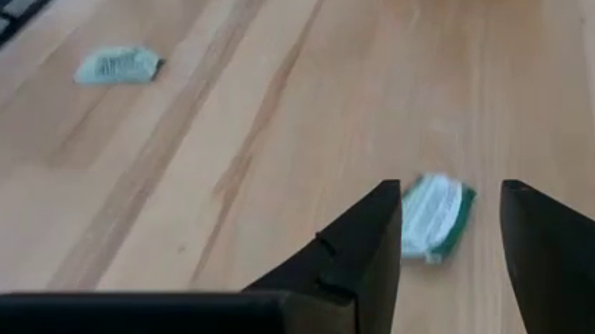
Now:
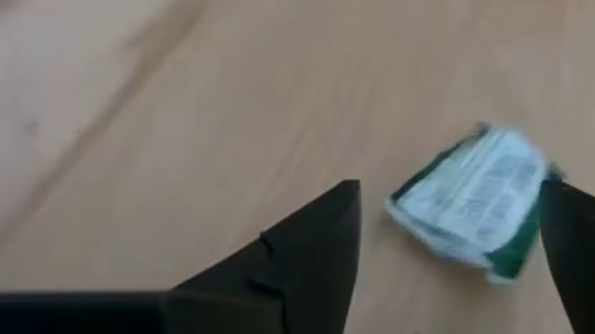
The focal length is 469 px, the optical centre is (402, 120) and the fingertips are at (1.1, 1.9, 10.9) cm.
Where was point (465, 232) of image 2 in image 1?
[417, 240]
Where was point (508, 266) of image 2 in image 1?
[441, 254]
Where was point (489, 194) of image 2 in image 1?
[430, 214]
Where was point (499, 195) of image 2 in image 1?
[436, 214]
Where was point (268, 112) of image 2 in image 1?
[298, 203]
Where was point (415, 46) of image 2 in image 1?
[374, 138]
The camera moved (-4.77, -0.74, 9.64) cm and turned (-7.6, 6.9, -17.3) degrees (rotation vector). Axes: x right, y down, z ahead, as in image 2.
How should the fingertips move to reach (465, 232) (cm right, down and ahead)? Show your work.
Match in image 1: (417, 240)
Lens distortion: small
Corrected for the turn = (417, 240) rotated by (7.6, -6.9, 17.3) degrees = (335, 168)
Disparity in x = 335 - 465 = -130 px
Pixels from centre = 335 - 402 = -67 px
Depth = (focal length * move right - pixels from centre * move ahead) / disparity = (469 * (-4.77) - (-67) * 9.64) / (-130) = (-2237.13 - (-645.88)) / (-130) = -1591.25 / (-130) = 12.2 cm
Right of the camera = (x - centre x) * depth / focal length = (465 - 402) * 12.2 / 469 = 1.6 cm
Down from the camera = (y - centre y) * depth / focal length = (232 - 120) * 12.2 / 469 = 2.9 cm
Offset = (right, down, depth) - fingertips = (1.6, 2.9, 12.2) - (1.1, 1.9, 10.9) = (0.5, 1.0, 1.3) cm
Would the fingertips close on that exact spot? maybe
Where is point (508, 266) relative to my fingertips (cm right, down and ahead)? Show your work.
Match in image 1: (441, 254)
Lens distortion: small
Corrected for the turn = (441, 254) rotated by (7.6, -6.9, 17.3) degrees = (354, 187)
Disparity in x = 354 - 508 = -154 px
Pixels from centre = 354 - 402 = -48 px
Depth = (focal length * move right - pixels from centre * move ahead) / disparity = (469 * (-4.77) - (-48) * 9.64) / (-154) = (-2237.13 - (-462.72)) / (-154) = -1774.41 / (-154) = 11.5 cm
Right of the camera = (x - centre x) * depth / focal length = (508 - 402) * 11.5 / 469 = 2.6 cm
Down from the camera = (y - centre y) * depth / focal length = (266 - 120) * 11.5 / 469 = 3.6 cm
Offset = (right, down, depth) - fingertips = (2.6, 3.6, 11.5) - (1.1, 1.9, 10.9) = (1.5, 1.7, 0.6) cm
Would the fingertips close on that exact spot? no
